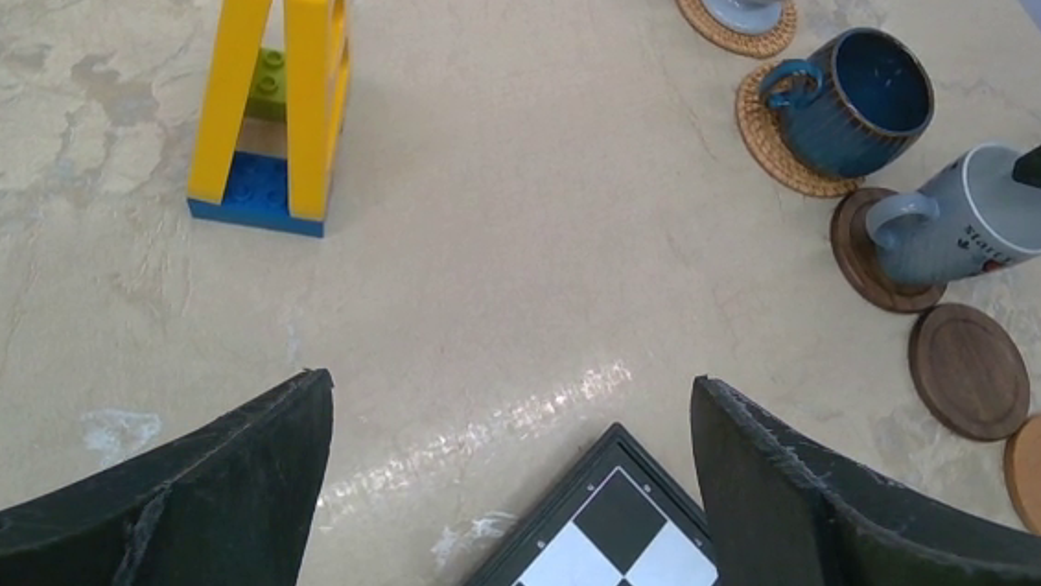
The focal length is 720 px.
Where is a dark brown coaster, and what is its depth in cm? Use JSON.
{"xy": [970, 375], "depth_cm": 45.3}
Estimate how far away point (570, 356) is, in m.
0.387
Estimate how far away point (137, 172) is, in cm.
35.6
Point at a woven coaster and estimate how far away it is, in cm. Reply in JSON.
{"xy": [761, 46], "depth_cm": 50.8}
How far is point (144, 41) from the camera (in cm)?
38.3
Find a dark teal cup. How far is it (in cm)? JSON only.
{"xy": [883, 102], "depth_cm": 47.1}
